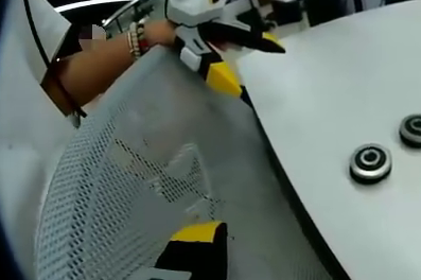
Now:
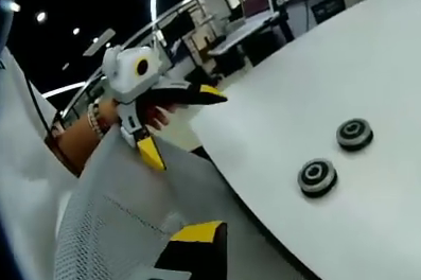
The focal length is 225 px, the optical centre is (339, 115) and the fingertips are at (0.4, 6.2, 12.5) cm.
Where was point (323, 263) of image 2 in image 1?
[354, 256]
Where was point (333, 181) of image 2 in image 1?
[387, 172]
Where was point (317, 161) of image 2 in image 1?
[375, 147]
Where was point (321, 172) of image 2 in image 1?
[378, 160]
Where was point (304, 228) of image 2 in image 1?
[343, 213]
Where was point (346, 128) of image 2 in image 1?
[412, 122]
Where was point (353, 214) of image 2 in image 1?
[398, 211]
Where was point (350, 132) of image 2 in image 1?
[415, 127]
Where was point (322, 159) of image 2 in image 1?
[381, 146]
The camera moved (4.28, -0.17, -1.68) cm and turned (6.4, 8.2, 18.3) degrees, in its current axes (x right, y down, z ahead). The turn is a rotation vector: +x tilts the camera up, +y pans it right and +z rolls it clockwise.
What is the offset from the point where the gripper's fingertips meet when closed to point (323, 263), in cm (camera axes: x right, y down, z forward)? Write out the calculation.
Same point in image 1: (354, 256)
Lens distortion: too large to triangulate
Estimated depth: about 16.5 cm
Right of the camera: about -1.3 cm
Down from the camera: about 12.9 cm
Offset = (right, down, depth) - fingertips = (-1.3, 12.9, 16.5) - (0.4, 6.2, 12.5) = (-1.7, 6.7, 4.0) cm
Between the fingers? no
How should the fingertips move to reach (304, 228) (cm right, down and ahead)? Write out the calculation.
Same point in image 1: (343, 213)
Lens distortion: too large to triangulate
Estimated depth: about 20.0 cm
Right of the camera: about -3.4 cm
Down from the camera: about 11.2 cm
Offset = (right, down, depth) - fingertips = (-3.4, 11.2, 20.0) - (0.4, 6.2, 12.5) = (-3.8, 5.0, 7.5) cm
Between the fingers? no
